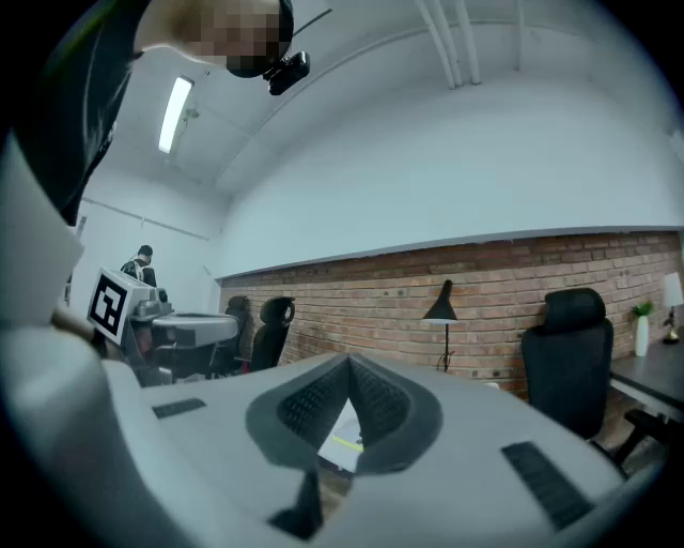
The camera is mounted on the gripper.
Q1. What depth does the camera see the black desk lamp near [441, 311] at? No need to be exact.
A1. 21 inches

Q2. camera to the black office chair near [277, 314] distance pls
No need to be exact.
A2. 35 inches

